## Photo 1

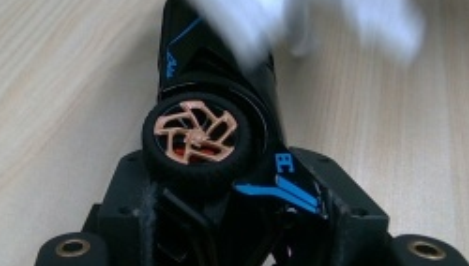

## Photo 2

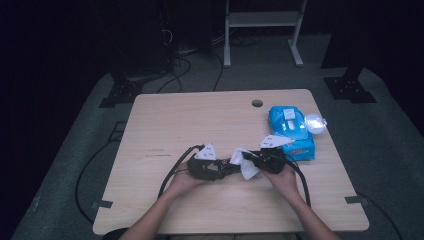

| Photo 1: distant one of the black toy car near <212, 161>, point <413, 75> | point <413, 75> |
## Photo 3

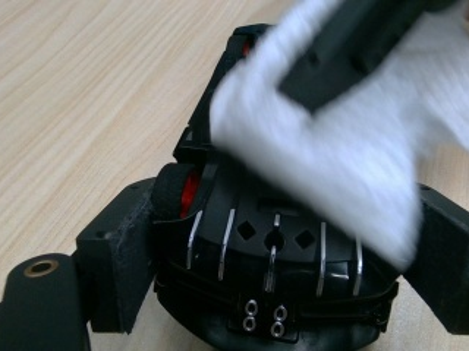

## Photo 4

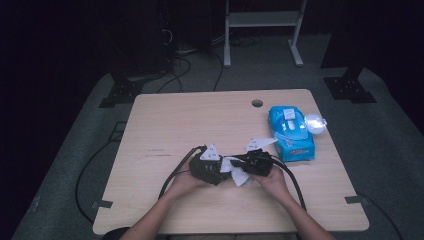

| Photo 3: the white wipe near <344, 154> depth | 3 in |
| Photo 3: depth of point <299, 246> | 3 in |
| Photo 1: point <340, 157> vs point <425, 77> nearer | point <340, 157> |
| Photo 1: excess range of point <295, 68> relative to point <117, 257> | 5 in |
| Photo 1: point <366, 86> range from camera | 7 in |
